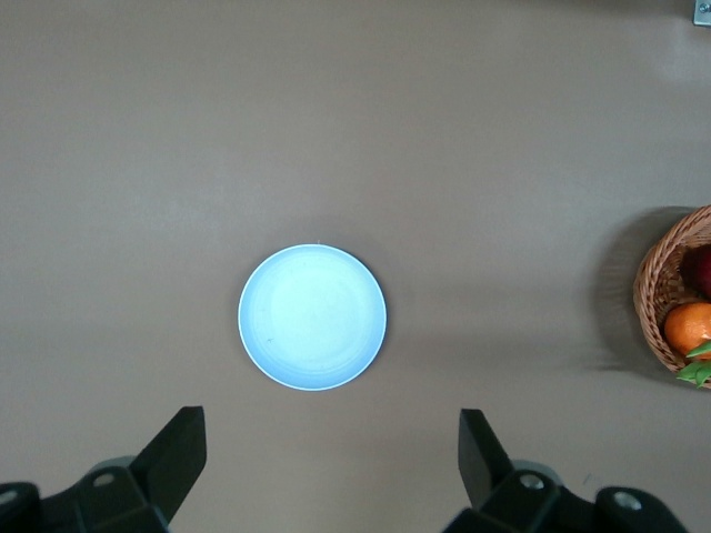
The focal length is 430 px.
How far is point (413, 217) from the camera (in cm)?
59.4
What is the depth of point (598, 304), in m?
0.603
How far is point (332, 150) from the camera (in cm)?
58.8
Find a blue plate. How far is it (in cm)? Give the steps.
Pixel: (312, 317)
Opposite edges: (260, 265), (364, 369)
Span in pixels = sqrt((364 - 260)^2 + (369 - 265)^2) = 147 px
Real span: about 19.6 cm
Depth = focal length * real span / span in pixels = 430 * 19.6 / 147 = 57.3 cm
